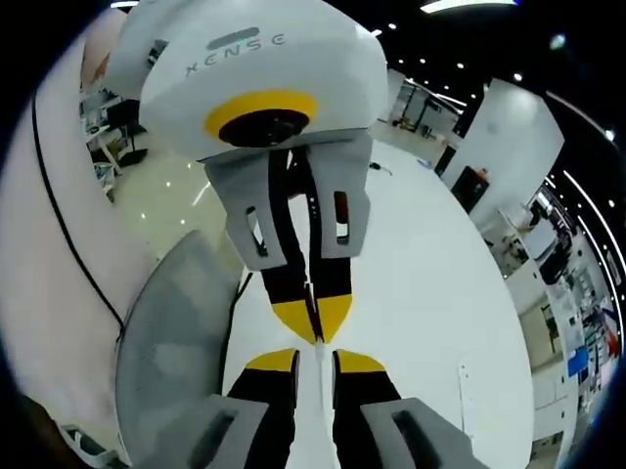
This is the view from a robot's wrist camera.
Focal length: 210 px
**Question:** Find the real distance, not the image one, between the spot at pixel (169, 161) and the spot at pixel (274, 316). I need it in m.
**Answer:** ~2.997 m

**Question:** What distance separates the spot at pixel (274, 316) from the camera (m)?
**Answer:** ~0.395 m

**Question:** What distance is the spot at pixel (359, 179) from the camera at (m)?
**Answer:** ~0.092 m

